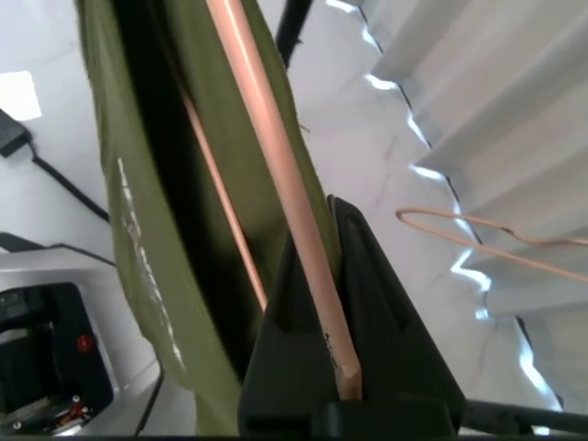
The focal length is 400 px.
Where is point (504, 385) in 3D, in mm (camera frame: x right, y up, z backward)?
(675, -530, -1275)

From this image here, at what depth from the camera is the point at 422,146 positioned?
149.3 cm

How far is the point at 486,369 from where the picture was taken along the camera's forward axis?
1.277m

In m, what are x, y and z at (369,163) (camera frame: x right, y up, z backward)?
(0.263, 0.201, -1.403)

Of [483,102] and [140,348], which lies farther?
[483,102]

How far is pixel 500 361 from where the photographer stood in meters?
1.298

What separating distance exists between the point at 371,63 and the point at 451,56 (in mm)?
362

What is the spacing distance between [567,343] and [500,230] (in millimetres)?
372

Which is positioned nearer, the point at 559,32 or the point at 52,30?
the point at 559,32

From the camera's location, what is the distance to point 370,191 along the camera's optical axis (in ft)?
4.493

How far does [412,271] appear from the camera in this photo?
4.305ft

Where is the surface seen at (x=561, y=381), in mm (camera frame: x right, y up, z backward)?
(817, -492, -1208)

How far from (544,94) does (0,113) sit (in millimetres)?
1475

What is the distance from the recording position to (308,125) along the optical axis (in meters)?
1.385

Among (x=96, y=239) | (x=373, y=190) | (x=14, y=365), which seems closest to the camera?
(x=14, y=365)

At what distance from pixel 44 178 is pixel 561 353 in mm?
1584

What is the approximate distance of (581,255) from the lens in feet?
3.345

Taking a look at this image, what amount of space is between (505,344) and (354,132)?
88.3cm

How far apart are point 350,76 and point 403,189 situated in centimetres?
47.6

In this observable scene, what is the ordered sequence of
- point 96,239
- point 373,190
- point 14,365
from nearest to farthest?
1. point 14,365
2. point 96,239
3. point 373,190

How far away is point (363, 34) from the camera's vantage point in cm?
158.7

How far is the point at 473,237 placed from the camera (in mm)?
1385
